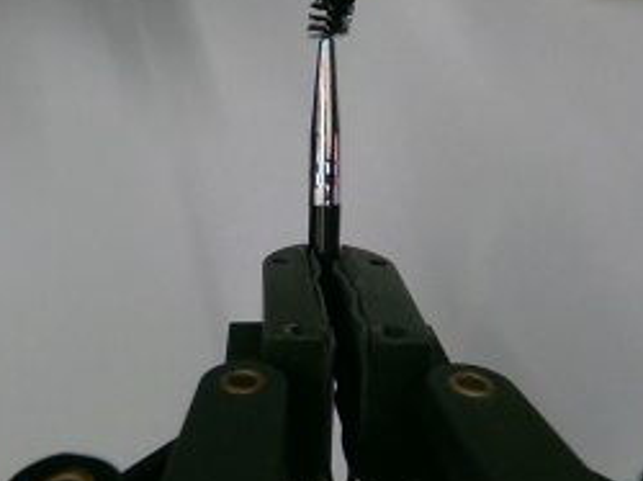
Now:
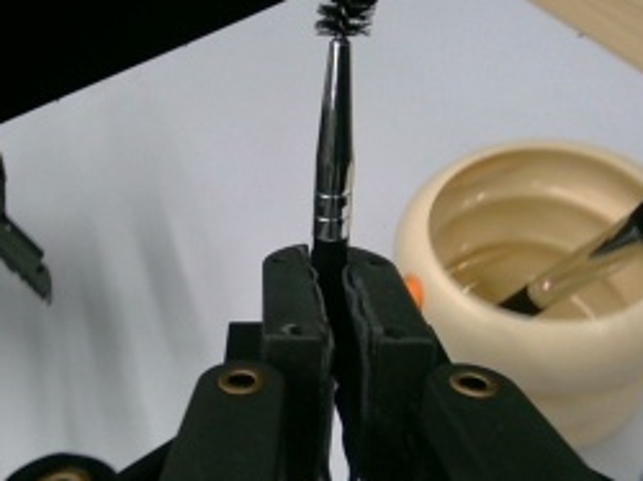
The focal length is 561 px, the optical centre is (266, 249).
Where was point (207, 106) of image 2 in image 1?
out of view
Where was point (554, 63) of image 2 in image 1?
out of view
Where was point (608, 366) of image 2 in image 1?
out of view
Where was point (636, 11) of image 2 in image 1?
out of view
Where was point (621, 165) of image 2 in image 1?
out of view
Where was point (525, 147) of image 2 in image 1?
out of view
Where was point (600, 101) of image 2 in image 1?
out of view
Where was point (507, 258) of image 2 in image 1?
out of view
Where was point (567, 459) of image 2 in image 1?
on the gripper
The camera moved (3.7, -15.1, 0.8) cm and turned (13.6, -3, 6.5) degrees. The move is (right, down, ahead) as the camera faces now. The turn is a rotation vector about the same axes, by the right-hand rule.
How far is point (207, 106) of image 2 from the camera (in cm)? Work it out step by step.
Same point in image 1: out of view, so can't triangulate
Depth by eye: about 44.6 cm
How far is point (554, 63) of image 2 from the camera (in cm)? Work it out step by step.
Same point in image 1: out of view, so can't triangulate
Depth by eye: about 38.2 cm
